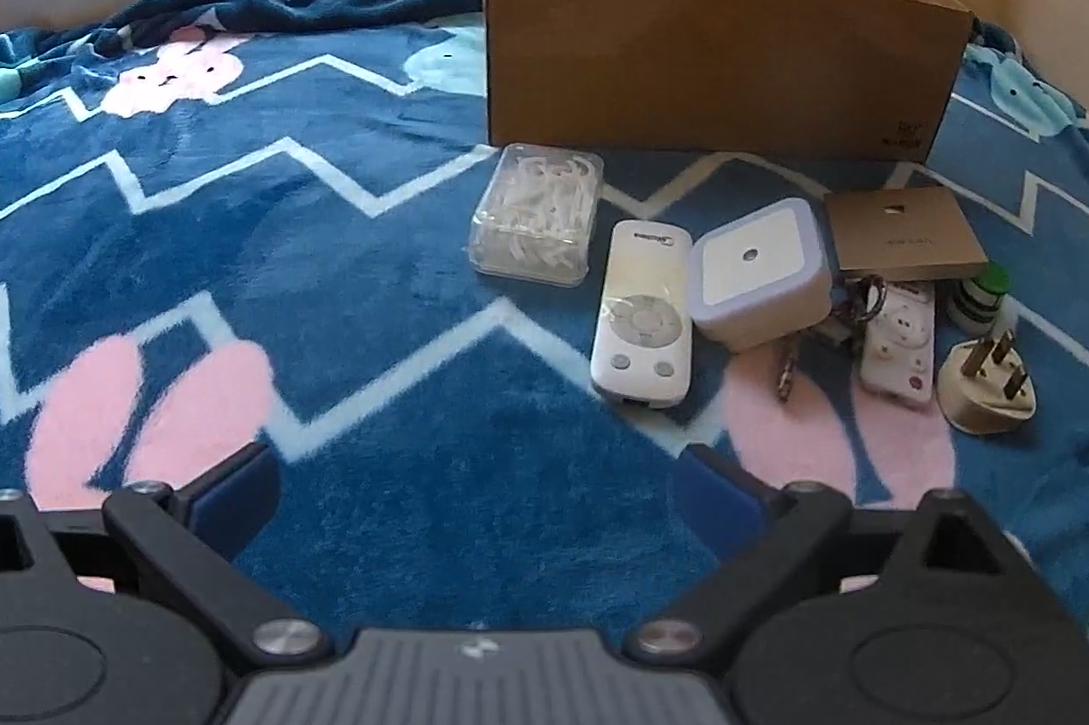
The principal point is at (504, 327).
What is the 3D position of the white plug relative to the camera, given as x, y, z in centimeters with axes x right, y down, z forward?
[23.5, 4.4, 23.2]
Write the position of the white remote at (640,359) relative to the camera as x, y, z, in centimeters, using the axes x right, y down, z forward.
[6.7, 2.8, 26.2]
